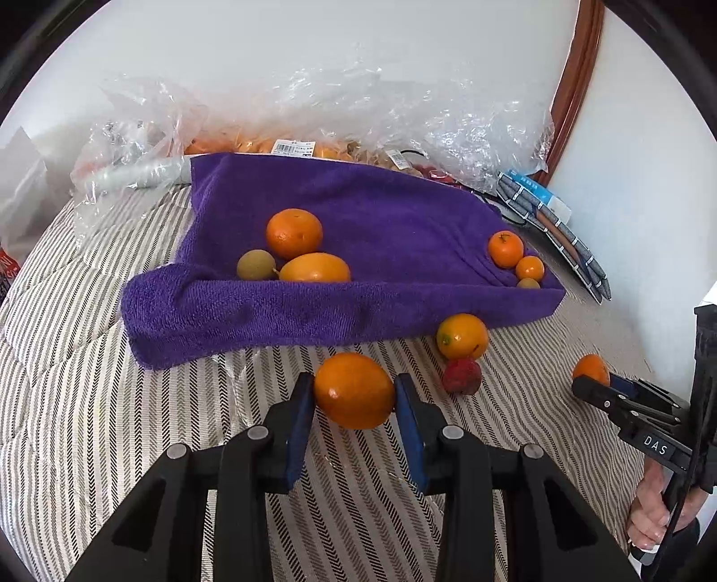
Of the oval orange fruit seen at (353, 391) and the purple towel seen at (381, 223), the lower depth value goes to the oval orange fruit.
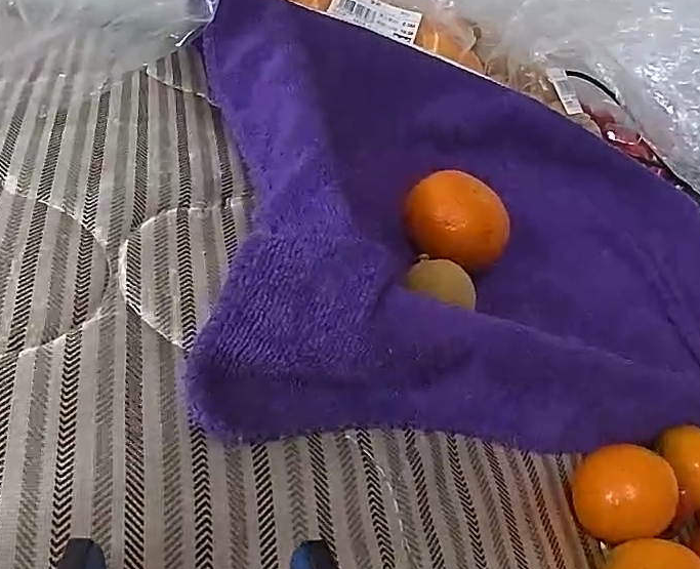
Of point (75, 440) and point (348, 383), the lower depth value goes to point (75, 440).
